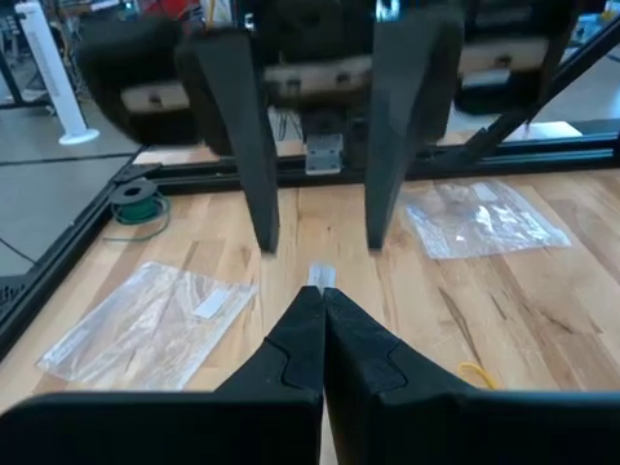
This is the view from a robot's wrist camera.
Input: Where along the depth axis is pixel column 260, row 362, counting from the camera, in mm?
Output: It's 65 mm away.
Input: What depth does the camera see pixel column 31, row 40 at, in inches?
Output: It's 109.5 in away.
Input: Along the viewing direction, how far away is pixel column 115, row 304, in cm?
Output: Maybe 42.9 cm.
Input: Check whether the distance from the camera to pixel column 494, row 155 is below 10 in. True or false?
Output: False.
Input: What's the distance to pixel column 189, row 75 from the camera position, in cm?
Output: The depth is 15.7 cm.
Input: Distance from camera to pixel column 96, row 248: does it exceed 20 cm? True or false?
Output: True.
